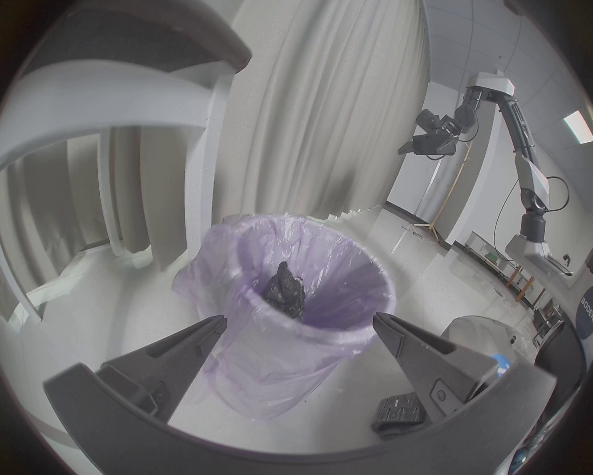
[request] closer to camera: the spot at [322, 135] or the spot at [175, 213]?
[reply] the spot at [175, 213]
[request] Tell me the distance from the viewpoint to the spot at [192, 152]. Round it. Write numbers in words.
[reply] five inches
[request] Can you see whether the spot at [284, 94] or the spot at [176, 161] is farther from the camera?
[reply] the spot at [284, 94]
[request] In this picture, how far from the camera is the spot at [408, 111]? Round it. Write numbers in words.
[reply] forty-four inches
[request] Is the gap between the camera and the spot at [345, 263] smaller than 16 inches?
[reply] yes
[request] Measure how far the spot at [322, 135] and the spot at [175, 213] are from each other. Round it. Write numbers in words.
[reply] twenty-four inches
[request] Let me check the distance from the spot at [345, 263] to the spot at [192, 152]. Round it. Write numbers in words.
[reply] eleven inches
